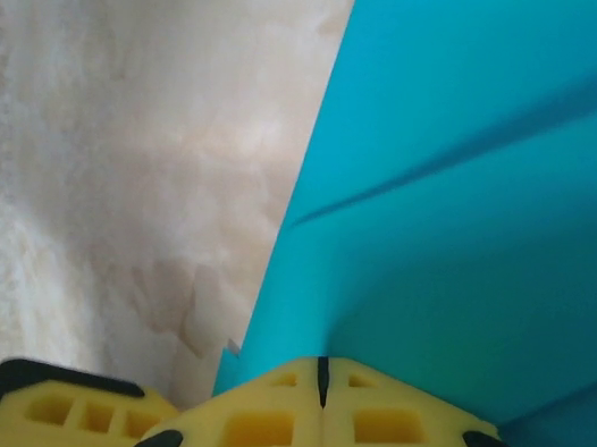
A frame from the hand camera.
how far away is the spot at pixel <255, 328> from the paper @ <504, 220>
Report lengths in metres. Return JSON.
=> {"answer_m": 0.068}
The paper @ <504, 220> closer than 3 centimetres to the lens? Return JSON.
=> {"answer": false}
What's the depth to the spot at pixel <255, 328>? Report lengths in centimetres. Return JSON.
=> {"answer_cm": 11.3}
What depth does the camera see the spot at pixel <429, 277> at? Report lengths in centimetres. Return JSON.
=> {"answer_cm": 7.5}
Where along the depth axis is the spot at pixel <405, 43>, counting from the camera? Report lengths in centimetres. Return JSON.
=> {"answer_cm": 7.6}
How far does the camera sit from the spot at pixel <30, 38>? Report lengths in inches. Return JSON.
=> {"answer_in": 8.4}
